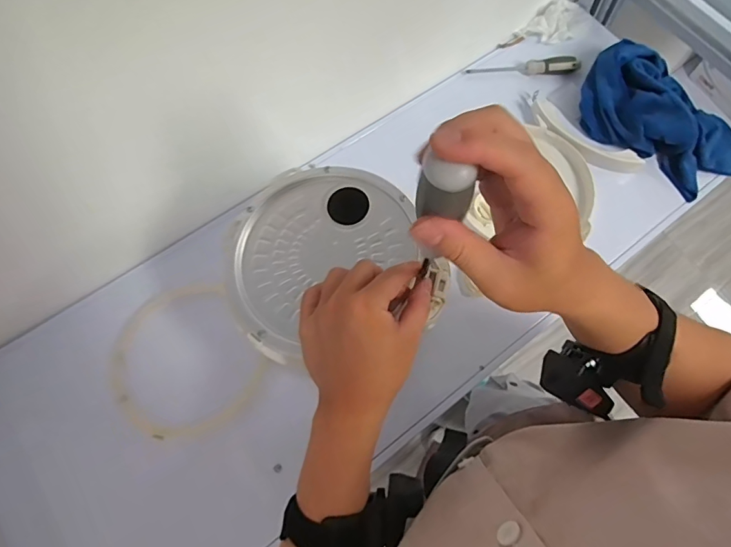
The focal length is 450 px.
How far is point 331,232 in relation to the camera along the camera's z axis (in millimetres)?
449

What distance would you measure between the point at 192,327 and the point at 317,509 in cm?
37.4

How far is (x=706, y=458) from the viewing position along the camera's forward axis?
0.23 m

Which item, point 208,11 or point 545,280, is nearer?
point 545,280

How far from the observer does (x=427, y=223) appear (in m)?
0.24

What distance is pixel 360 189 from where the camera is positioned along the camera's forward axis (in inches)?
17.73

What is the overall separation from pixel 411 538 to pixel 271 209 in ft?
1.01

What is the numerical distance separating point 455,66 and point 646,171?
14.02 inches

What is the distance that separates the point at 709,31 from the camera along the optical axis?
60.2cm

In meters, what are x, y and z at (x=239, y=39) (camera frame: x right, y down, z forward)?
(-0.202, -0.387, 0.747)

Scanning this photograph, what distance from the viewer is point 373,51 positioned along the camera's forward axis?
74.8cm

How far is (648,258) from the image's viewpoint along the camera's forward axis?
1.57 m

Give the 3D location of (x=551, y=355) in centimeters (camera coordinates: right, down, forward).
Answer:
(14.3, 6.2, 33.0)

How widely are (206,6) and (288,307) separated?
1.819 ft

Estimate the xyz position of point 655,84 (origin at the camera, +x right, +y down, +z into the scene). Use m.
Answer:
(0.439, -0.286, 0.600)

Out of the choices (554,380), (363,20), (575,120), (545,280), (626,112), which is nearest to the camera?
(545,280)

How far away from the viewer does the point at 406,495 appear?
1.218ft

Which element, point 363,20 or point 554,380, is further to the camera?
point 363,20

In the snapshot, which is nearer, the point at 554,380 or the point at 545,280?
the point at 545,280

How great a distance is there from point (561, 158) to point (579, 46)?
0.817 feet

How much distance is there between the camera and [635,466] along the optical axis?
0.866 ft

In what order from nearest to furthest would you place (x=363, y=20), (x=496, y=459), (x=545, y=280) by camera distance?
(x=545, y=280)
(x=496, y=459)
(x=363, y=20)

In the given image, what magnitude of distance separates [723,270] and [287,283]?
197.6 cm
